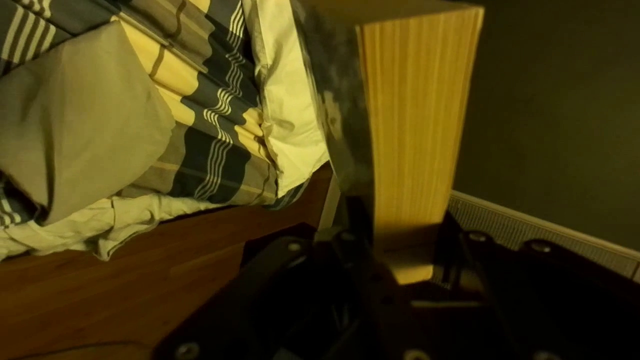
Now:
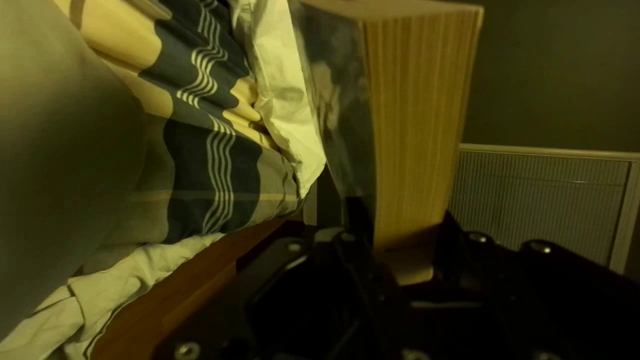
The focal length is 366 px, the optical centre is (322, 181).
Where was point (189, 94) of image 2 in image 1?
[211, 112]
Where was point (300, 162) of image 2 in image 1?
[282, 172]
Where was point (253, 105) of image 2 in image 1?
[260, 125]
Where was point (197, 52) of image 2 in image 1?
[222, 89]
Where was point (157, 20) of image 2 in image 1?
[199, 71]
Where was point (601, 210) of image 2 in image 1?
hidden
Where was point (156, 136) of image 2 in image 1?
[179, 134]
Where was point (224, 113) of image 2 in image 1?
[235, 126]
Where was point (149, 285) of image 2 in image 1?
[155, 219]
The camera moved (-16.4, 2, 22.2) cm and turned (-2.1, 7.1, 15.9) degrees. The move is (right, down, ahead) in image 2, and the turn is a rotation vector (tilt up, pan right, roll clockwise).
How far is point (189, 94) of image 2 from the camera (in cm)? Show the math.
Match in image 1: (211, 112)
Lens distortion: small
Corrected for the turn = (211, 112) rotated by (2.1, -7.1, -15.9) degrees = (141, 136)
Parallax in x = 141 - 189 = -48 px
Pixels from centre = 141 - 322 = -181 px
Depth = (focal length * move right - pixels from centre * move ahead) / parallax = (366 * (-16.4) - (-181) * 22.2) / (-48) = (-6002.4 - (-4018.2)) / (-48) = -1984.2 / (-48) = 41.3 cm
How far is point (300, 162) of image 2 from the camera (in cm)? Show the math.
Match in image 1: (282, 172)
Lens distortion: small
Corrected for the turn = (282, 172) rotated by (2.1, -7.1, -15.9) degrees = (233, 176)
Parallax in x = 233 - 300 = -67 px
Pixels from centre = 233 - 322 = -89 px
Depth = (focal length * move right - pixels from centre * move ahead) / parallax = (366 * (-16.4) - (-89) * 22.2) / (-67) = (-6002.4 - (-1975.8)) / (-67) = -4026.6 / (-67) = 60.1 cm
